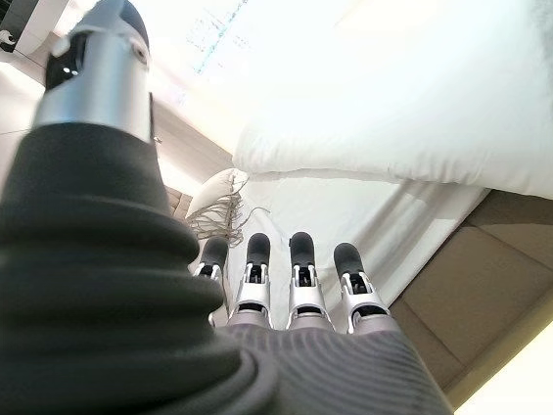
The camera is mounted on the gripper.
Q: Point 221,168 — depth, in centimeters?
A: 294.2 centimeters
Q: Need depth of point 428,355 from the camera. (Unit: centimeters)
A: 56.8 centimeters
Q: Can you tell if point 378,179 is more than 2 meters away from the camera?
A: No
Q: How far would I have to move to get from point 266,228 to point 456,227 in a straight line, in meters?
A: 0.525 meters
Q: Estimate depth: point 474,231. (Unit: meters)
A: 0.612 meters
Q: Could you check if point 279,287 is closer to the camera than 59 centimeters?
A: No
